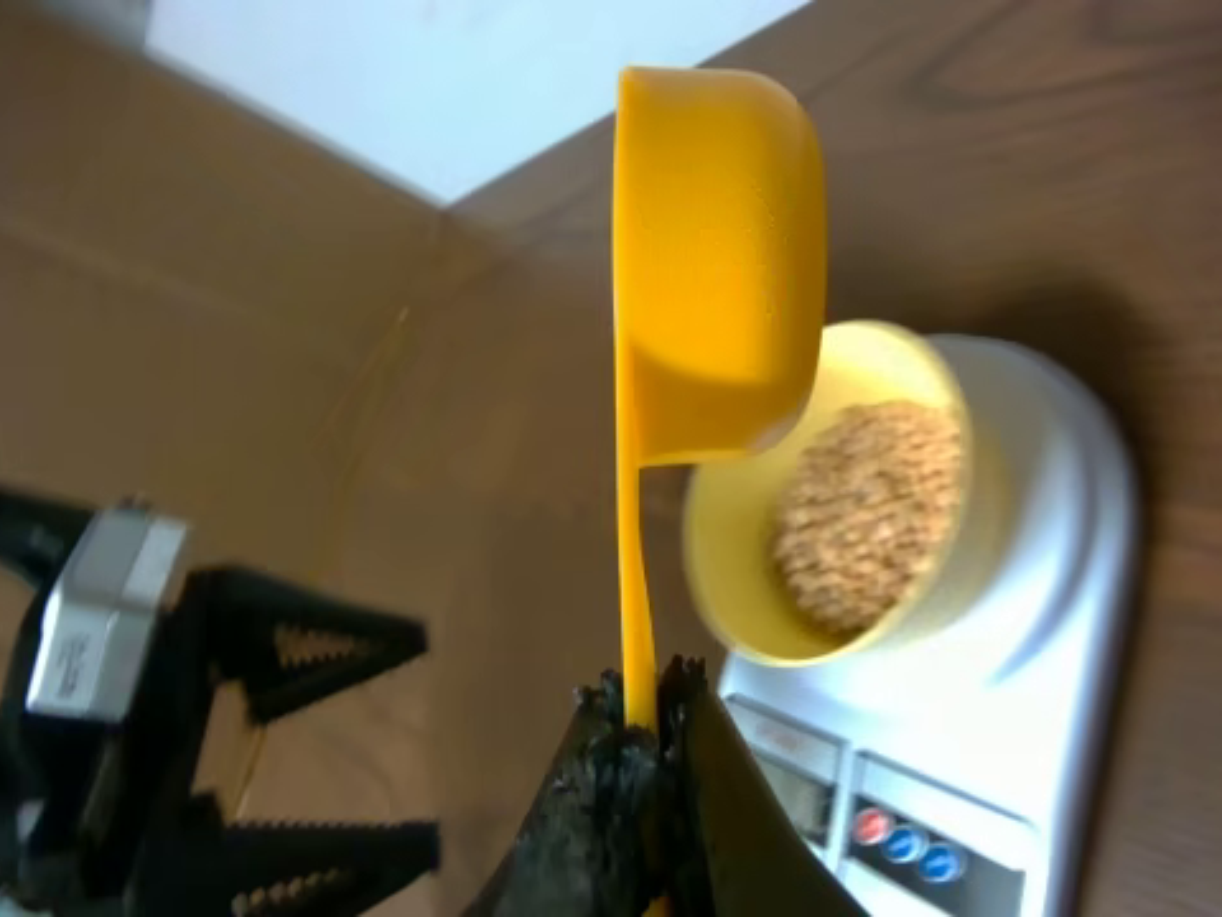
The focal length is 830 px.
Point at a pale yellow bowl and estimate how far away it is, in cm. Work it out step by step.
Position in the image: (879, 360)
Opposite edges: (730, 645), (960, 397)
Size in pixels = sqrt((960 - 730)^2 + (645 - 397)^2) = 338 px
Actual size: about 11.3 cm
Depth = focal length * actual size / size in pixels = 830 * 11.3 / 338 = 27.7 cm
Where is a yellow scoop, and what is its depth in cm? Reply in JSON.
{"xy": [716, 189], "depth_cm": 11.6}
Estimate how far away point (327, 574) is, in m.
0.94
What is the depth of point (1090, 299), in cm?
31.0
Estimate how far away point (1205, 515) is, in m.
0.26
